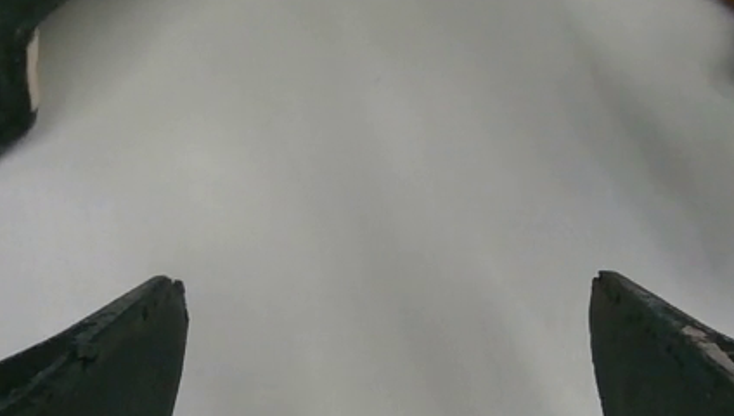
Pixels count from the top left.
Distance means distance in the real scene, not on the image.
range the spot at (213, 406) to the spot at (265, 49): 17.6 cm.
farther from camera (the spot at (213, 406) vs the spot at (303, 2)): The spot at (303, 2).
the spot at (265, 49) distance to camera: 37.6 cm.
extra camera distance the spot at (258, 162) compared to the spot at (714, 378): 25.5 cm.
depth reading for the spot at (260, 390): 30.1 cm.
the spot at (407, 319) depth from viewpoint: 32.1 cm.
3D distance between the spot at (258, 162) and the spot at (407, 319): 10.0 cm.
